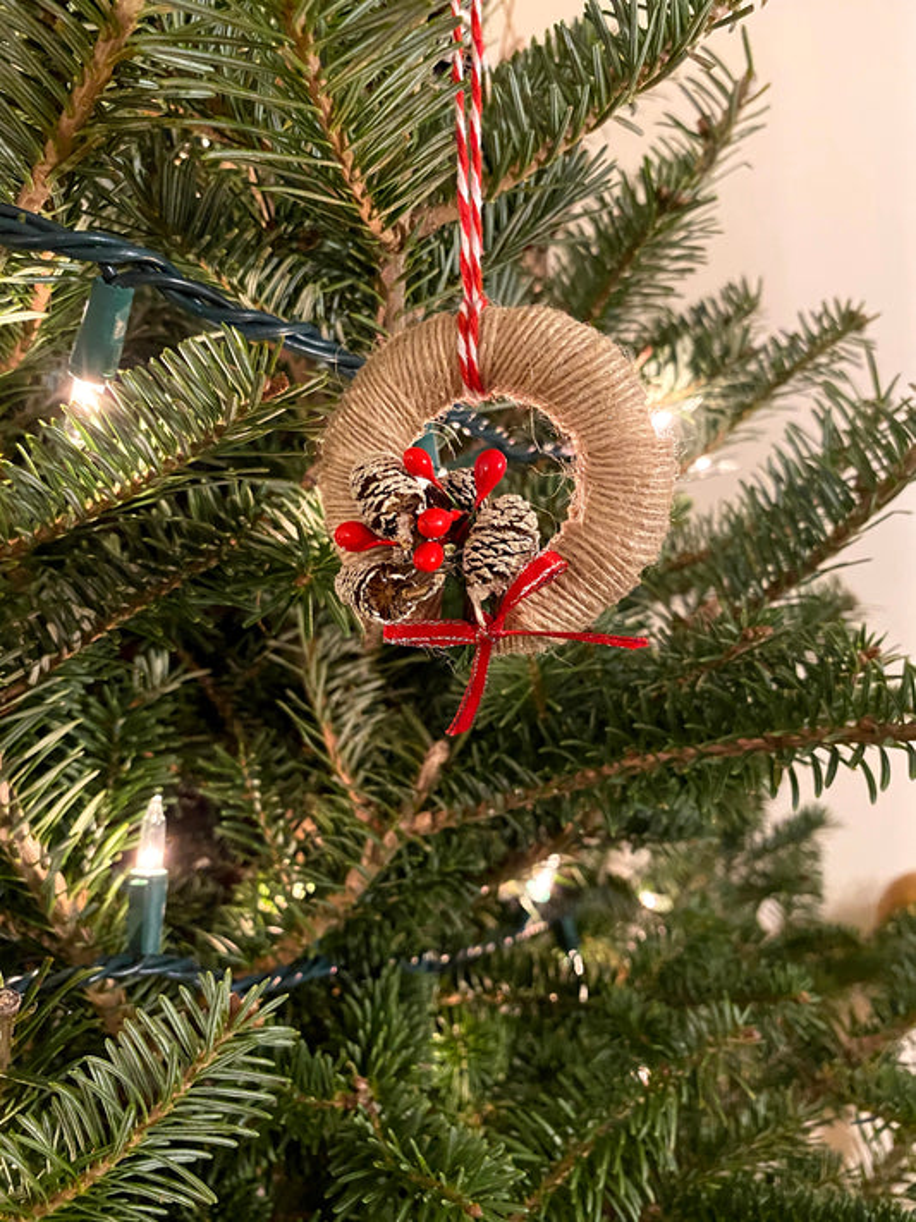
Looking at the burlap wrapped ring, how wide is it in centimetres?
Around 7.8 centimetres across.

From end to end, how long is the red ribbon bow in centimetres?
close to 5.8 centimetres

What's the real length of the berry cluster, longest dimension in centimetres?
4.0 centimetres or so.

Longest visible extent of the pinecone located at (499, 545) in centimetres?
It comes to about 2.6 centimetres.

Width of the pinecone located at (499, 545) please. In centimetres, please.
My estimate is 1.5 centimetres.

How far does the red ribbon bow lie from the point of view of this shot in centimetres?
About 33.6 centimetres.

